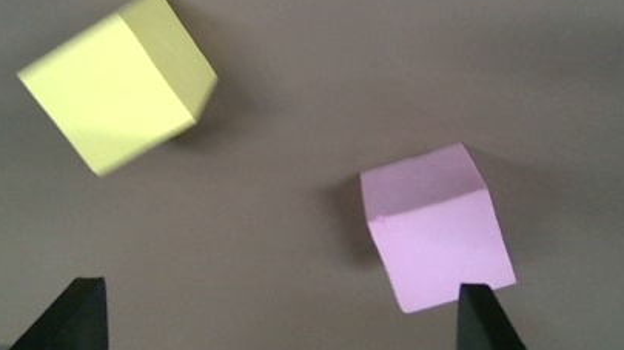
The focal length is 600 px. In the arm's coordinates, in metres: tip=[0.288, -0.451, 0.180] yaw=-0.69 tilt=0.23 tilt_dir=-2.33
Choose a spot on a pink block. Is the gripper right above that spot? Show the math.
Pink block: at (430, 215)
Going straight down, the gripper lands at: (307, 92)
Offset right in the image: about 0.064 m
Offset up in the image: about -0.047 m
Image right, in the arm's axes = (cos(yaw), sin(yaw)) = (cos(-0.69), sin(-0.69)) = (0.771, -0.637)
Image up, in the arm's axes = (-sin(yaw), cos(yaw)) = (0.637, 0.771)
Move = offset right * image right + offset up * image up = 0.064 * (0.771, -0.637) + (-0.047) * (0.637, 0.771) = (0.019, -0.077) m
Goal = tip + move = (0.288, -0.451) + (0.019, -0.077) = (0.307, -0.528) m
Length of the move = sqrt(0.019^2 + (-0.077)^2) = 0.079 m
Lined up (within 0.02 m)? 0.079 >= 0.02, so no
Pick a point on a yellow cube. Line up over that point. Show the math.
Yellow cube: at (128, 84)
Going straight down, the gripper lands at: (307, 92)
Offset right in the image: about -0.081 m
Offset up in the image: about 0.027 m
Image right, in the arm's axes = (cos(yaw), sin(yaw)) = (cos(-0.69), sin(-0.69)) = (0.771, -0.637)
Image up, in the arm's axes = (-sin(yaw), cos(yaw)) = (0.637, 0.771)
Move = offset right * image right + offset up * image up = -0.081 * (0.771, -0.637) + 0.027 * (0.637, 0.771) = (-0.045, 0.072) m
Goal = tip + move = (0.288, -0.451) + (-0.045, 0.072) = (0.243, -0.379) m
Length of the move = sqrt((-0.045)^2 + 0.072^2) = 0.085 m
Lined up before the move (within 0.02 m)? 0.085 >= 0.02, so no
